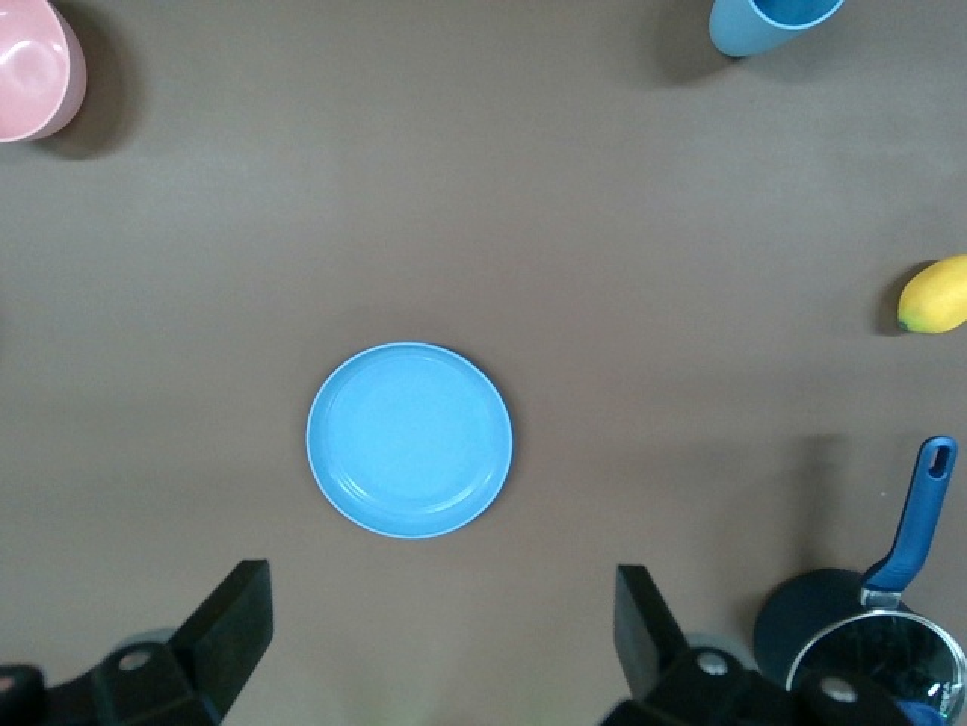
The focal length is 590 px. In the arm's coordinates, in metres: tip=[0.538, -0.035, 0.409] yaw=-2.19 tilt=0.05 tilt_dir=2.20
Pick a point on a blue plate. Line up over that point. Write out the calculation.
Blue plate: at (410, 439)
Where the gripper would land: (479, 356)
Offset right in the picture ≈ -0.069 m
Offset up in the picture ≈ -0.082 m
Picture right, in the arm's axes = (cos(yaw), sin(yaw)) = (cos(-2.19), sin(-2.19)) = (-0.580, -0.814)
Picture up, in the arm's axes = (-sin(yaw), cos(yaw)) = (0.814, -0.580)
Move = offset right × picture right + offset up × picture up = -0.069 × (-0.580, -0.814) + (-0.082) × (0.814, -0.580) = (-0.027, 0.104) m
Target = tip + move = (0.538, -0.035) + (-0.027, 0.104) = (0.511, 0.069) m
Distance to move = √((-0.027)² + 0.104²) = 0.107 m
Lined up before the move (within 0.02 m)? 0.107 ≥ 0.02, so no
